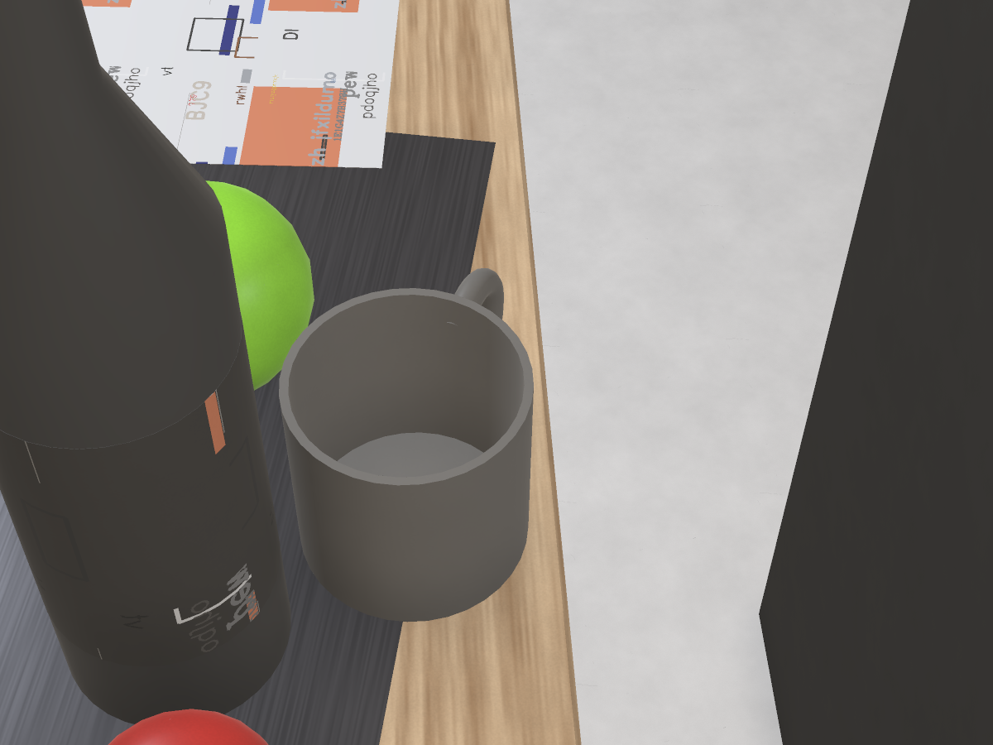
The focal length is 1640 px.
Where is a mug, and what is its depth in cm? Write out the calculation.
Pixel: (411, 420)
Endpoints: (391, 289), (441, 618)
Apparent size = √((441 - 391)² + (618 - 289)²) = 333 px
True size ≈ 11.2 cm
Distance = focal length × true size / apparent size = 1640 × 11.2 / 333 = 55.2 cm
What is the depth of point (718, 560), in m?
1.564
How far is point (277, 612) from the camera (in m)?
0.532
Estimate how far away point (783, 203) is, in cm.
187.4
